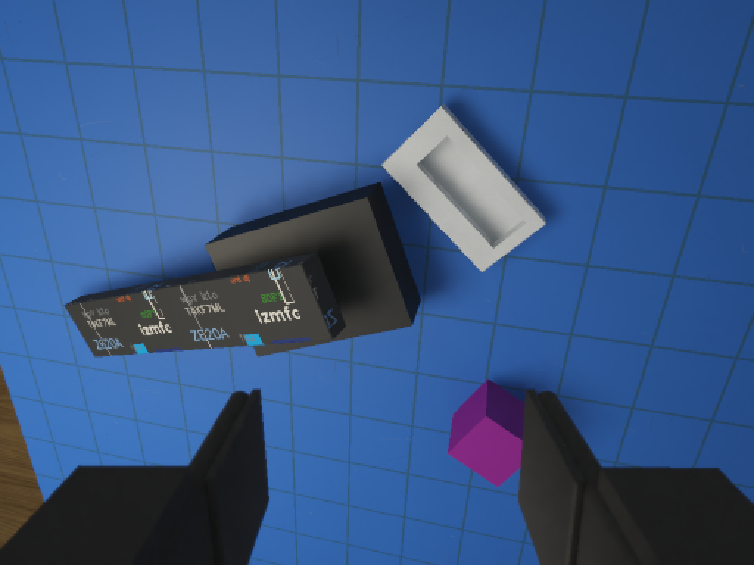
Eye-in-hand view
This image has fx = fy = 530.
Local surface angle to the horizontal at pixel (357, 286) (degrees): 0°
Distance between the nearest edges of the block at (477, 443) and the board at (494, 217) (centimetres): 7.6 centimeters
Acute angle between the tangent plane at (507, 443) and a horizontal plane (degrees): 0°
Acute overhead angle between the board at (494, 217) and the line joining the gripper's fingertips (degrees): 46°
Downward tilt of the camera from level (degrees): 62°
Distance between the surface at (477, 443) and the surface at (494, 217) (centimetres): 13.0 centimeters
